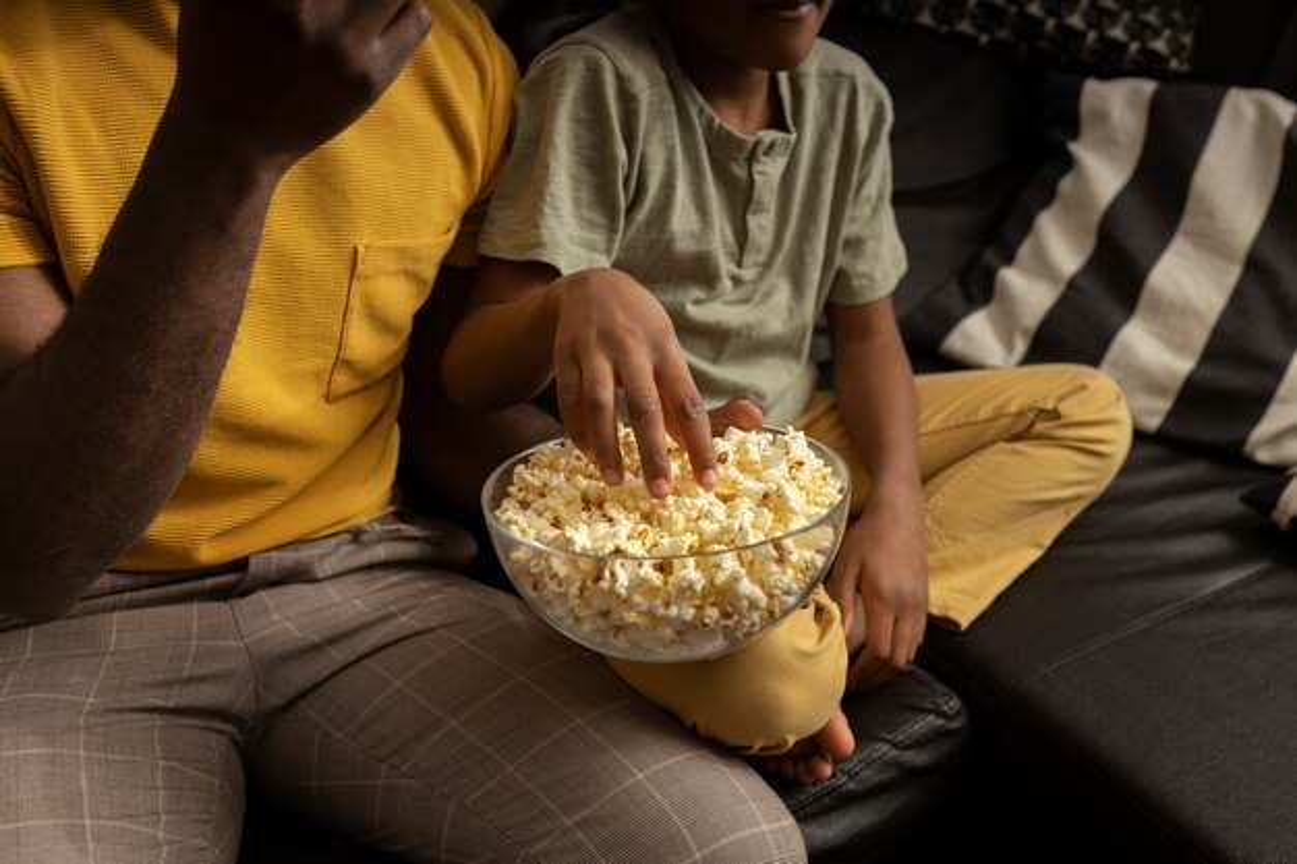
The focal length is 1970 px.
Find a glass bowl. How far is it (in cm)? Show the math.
Pixel: (672, 581)
Endpoints: (502, 560), (842, 531)
Apparent span = √((842 − 502)² + (560 − 531)²) = 341 px
True span ≈ 23.5 cm
Distance from the camera = focal length × true span / apparent span = 1970 × 23.5 / 341 = 135.8 cm
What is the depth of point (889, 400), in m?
1.876
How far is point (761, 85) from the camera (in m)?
1.798
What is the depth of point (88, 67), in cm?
145.3
